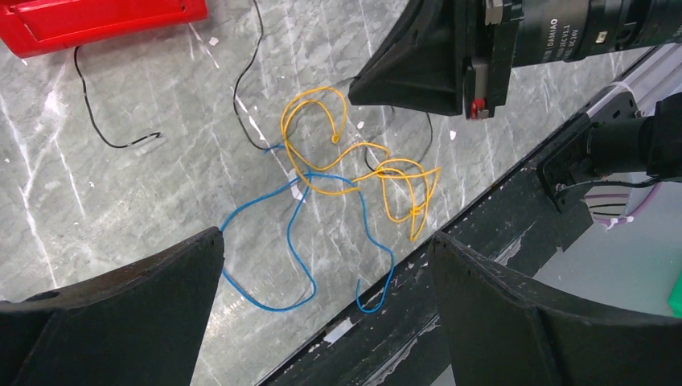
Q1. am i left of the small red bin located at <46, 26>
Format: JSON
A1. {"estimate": false}

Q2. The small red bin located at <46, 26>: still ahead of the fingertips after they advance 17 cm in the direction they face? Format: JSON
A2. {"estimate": false}

